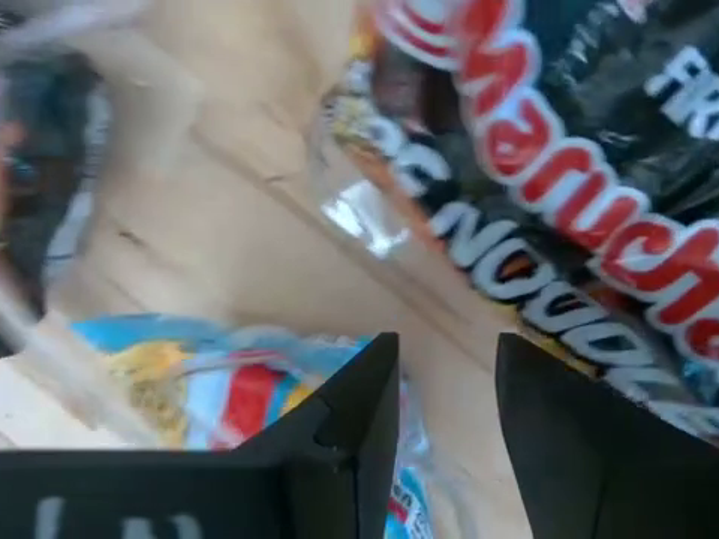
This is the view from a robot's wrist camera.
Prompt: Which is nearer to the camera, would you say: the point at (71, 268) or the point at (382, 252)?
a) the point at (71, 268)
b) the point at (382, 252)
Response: b) the point at (382, 252)

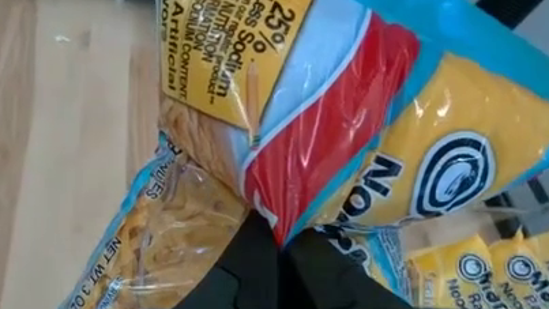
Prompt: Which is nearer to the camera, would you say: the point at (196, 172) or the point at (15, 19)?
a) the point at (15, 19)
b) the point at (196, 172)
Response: b) the point at (196, 172)

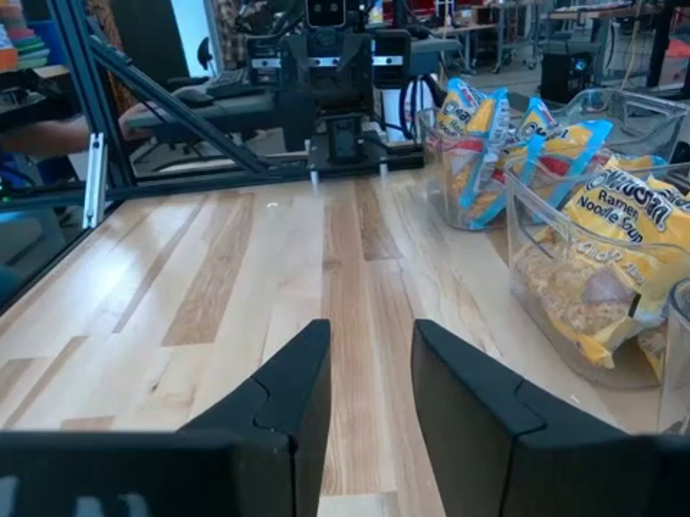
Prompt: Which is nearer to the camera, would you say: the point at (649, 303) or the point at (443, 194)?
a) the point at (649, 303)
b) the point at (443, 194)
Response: a) the point at (649, 303)

